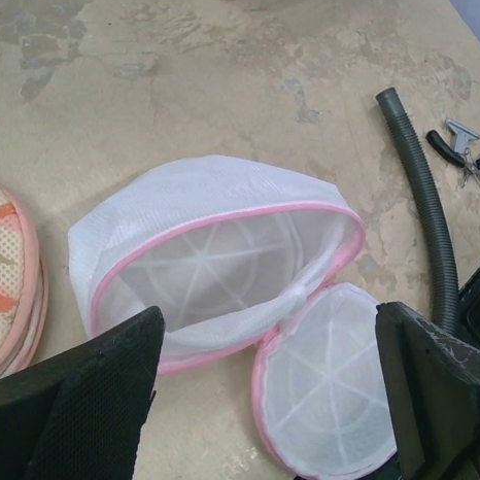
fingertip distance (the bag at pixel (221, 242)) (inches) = 9.1
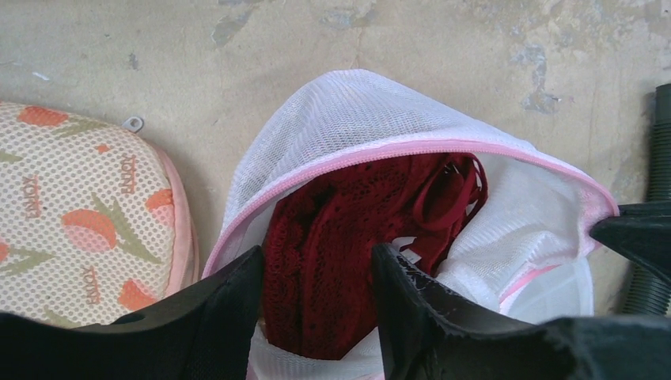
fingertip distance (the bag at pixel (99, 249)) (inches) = 5.0
